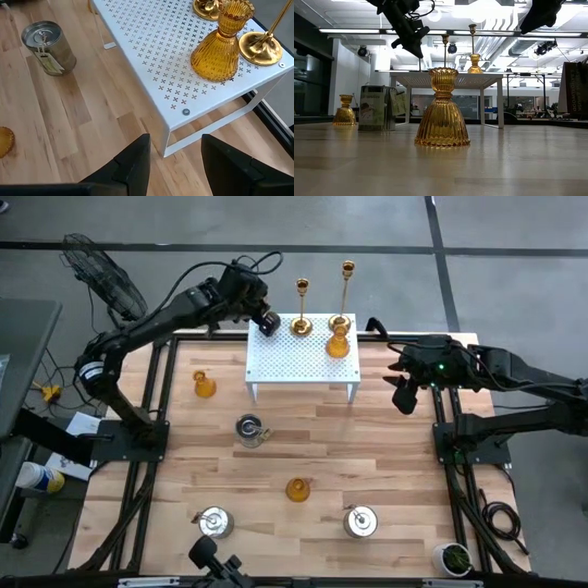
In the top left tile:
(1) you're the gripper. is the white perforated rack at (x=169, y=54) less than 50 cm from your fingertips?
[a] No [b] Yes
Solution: [b] Yes
